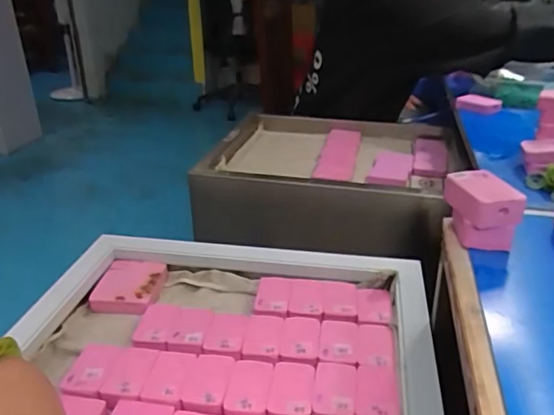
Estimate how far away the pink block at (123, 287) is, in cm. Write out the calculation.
Endpoints: (93, 288), (162, 287)
Actual size ≈ 10.1 cm
Size in the image = √((162 - 93)² + (288 - 287)²) = 69 px
Focal length ≈ 490 px
Distance = focal length · actual size / size in the image = 490 · 10.1 / 69 = 71.7 cm
